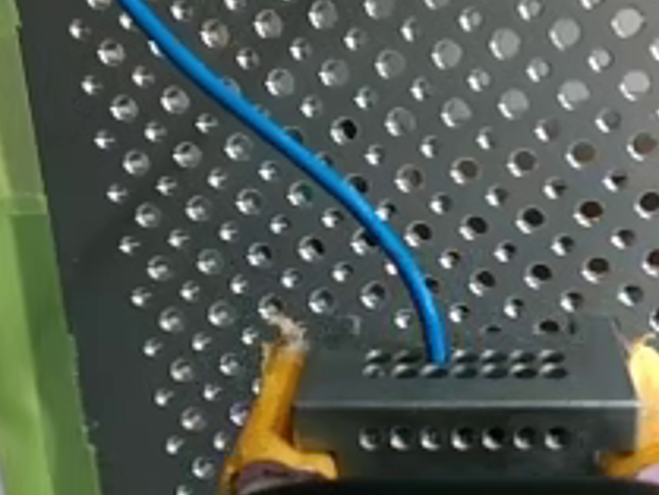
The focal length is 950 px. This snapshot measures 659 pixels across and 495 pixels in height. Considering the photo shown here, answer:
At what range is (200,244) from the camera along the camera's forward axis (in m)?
0.358

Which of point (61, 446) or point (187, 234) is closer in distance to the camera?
point (187, 234)

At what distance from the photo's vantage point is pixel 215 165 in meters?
0.350

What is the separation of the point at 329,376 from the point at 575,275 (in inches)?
8.52

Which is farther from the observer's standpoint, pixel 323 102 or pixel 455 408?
pixel 323 102

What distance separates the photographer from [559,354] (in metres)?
0.119

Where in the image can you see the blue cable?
(256, 121)

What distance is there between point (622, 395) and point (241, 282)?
25.9cm

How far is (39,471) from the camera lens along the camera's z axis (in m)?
0.400

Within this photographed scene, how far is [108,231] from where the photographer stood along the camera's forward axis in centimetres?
36.8

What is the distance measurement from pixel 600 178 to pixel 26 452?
0.828ft

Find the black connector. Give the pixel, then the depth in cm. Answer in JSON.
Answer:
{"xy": [471, 420], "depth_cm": 11.1}

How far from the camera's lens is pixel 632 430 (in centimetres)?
11.0

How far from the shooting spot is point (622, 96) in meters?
0.302

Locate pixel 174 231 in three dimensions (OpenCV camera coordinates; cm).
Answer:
(-5.6, -0.6, 36.1)

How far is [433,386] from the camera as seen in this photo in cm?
11.5

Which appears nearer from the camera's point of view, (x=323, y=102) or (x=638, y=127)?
(x=638, y=127)

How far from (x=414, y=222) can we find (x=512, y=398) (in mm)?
224

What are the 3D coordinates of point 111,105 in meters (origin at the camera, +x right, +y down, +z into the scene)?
(-0.078, -0.051, 0.357)
